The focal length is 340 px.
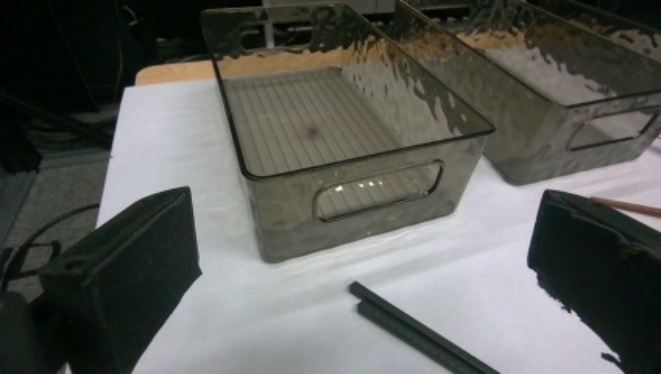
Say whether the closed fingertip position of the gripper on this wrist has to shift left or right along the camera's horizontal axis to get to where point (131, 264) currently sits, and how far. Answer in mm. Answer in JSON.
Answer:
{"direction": "left", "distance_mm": 47}

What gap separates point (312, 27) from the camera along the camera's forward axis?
38.4 centimetres

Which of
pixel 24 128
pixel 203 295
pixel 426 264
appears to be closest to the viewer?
pixel 203 295

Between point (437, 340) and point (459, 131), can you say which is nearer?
point (437, 340)

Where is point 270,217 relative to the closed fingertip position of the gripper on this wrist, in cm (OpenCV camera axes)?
(-4.3, 0.9, 7.3)

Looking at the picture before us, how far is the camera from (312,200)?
0.188 metres

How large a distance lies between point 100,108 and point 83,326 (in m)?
1.607

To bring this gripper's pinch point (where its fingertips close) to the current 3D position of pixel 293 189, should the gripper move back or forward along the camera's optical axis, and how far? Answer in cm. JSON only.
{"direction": "forward", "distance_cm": 6.3}

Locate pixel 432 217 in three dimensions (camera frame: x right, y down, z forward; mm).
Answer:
(75, 22, 248)

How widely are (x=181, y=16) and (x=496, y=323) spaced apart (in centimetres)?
177.2

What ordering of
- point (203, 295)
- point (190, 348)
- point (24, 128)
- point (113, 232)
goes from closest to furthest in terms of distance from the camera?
1. point (113, 232)
2. point (190, 348)
3. point (203, 295)
4. point (24, 128)

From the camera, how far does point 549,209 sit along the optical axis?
0.081m

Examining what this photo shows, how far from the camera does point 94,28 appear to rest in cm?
116.0

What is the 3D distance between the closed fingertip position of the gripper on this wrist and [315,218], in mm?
90

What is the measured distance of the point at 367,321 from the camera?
196mm

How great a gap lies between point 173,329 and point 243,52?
296 mm

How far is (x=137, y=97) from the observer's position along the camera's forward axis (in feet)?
1.168

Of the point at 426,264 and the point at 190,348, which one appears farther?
the point at 426,264

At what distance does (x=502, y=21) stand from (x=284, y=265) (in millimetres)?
429

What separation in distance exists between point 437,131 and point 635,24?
30.7 cm

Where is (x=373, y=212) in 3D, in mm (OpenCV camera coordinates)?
(27, 16, 216)

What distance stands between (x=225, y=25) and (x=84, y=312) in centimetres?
35.5

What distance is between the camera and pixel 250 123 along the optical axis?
1.073 feet

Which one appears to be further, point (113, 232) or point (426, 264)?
point (426, 264)

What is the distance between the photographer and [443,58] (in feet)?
1.092

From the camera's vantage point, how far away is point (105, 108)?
4.492 ft

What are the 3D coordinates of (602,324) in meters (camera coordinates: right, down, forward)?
(0.056, 0.028, 0.070)
